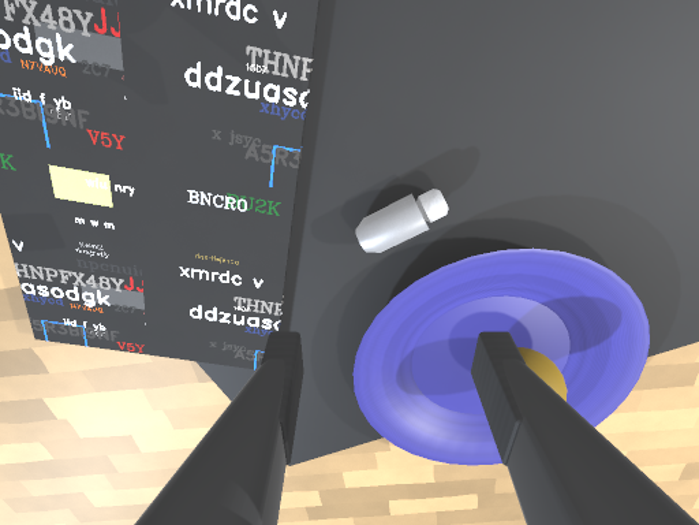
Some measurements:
### From the camera's point of view, is the plate located at (x=496, y=295) or the plug located at (x=400, y=220) farther away?
(A) the plug
(B) the plate
B

### Do you think the spot at pixel (x=380, y=36) or the spot at pixel (x=627, y=306) is closer to the camera?
(A) the spot at pixel (x=380, y=36)
(B) the spot at pixel (x=627, y=306)
A

### Find the depth of the book located at (x=153, y=168).
(A) 20 cm
(B) 31 cm
A

